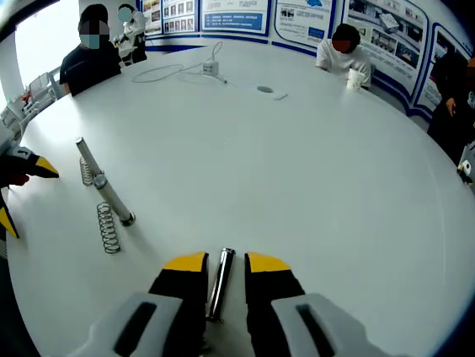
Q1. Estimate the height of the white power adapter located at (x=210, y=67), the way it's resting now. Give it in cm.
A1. 4.0

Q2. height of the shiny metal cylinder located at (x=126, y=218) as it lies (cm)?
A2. 5.7

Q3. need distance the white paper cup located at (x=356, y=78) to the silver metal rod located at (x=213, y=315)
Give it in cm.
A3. 76.1

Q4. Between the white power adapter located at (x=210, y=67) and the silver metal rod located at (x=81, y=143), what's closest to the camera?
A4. silver metal rod

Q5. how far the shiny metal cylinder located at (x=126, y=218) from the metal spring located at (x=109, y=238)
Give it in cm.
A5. 2.8

